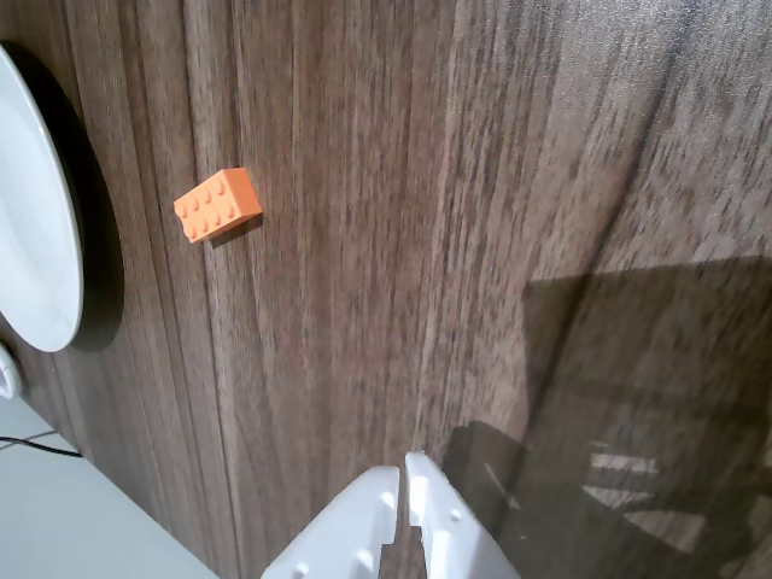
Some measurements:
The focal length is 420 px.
grip width for the lego block: 0.7 inches
the lego block camera depth: 5.9 inches
